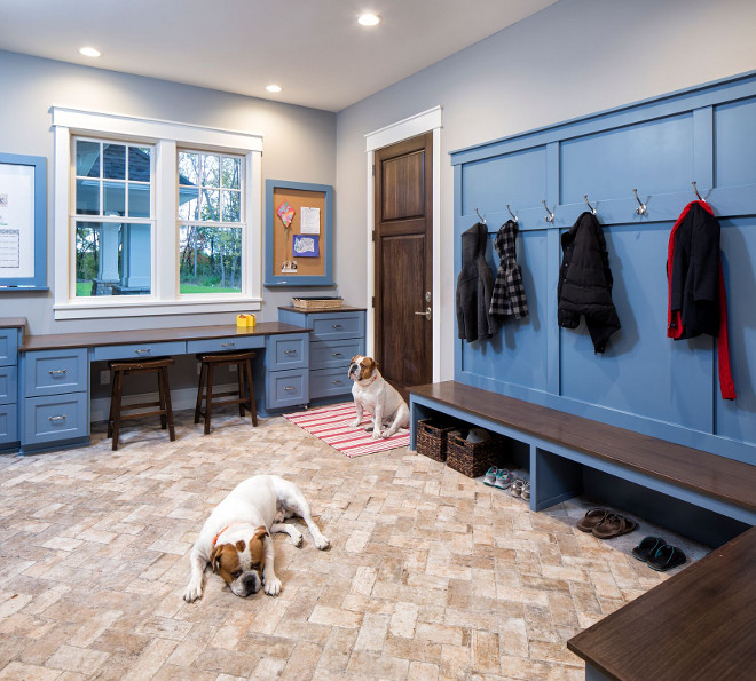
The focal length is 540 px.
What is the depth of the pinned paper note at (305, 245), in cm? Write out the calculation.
Edge pixels: (292, 245), (319, 245)
True span ≈ 27.1 cm
Span in the image = 319 - 292 = 27 px
Depth = focal length * true span / span in the image = 540 * 27.1 / 27 = 542.0 cm
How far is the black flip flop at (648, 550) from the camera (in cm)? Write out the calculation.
Edge pixels: (660, 537), (638, 559)
True span ≈ 13.7 cm
Span in the image = sqrt((660 - 638)^2 + (559 - 537)^2) = 31 px
Depth = focal length * true span / span in the image = 540 * 13.7 / 31 = 238.6 cm
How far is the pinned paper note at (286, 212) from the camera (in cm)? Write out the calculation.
Edge pixels: (284, 200), (287, 227)
True span ≈ 27.1 cm
Span in the image = sqrt((287 - 284)^2 + (227 - 200)^2) = 27 px
Depth = focal length * true span / span in the image = 540 * 27.1 / 27 = 542.0 cm
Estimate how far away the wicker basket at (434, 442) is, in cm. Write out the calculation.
Edge pixels: (439, 416), (439, 462)
True span ≈ 30.6 cm
Span in the image = 462 - 416 = 46 px
Depth = focal length * true span / span in the image = 540 * 30.6 / 46 = 359.2 cm
